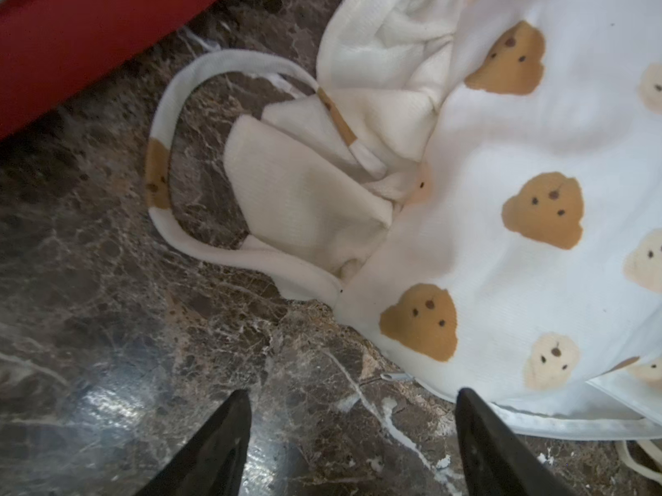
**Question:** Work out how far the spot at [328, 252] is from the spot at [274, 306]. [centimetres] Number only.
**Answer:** 4.2

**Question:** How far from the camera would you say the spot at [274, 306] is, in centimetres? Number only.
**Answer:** 16.0

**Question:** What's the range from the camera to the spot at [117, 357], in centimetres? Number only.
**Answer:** 13.7

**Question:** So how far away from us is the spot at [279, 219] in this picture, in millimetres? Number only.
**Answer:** 148

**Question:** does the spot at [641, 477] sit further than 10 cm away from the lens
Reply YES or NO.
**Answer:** YES

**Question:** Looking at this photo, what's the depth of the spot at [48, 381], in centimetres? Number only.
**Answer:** 12.9

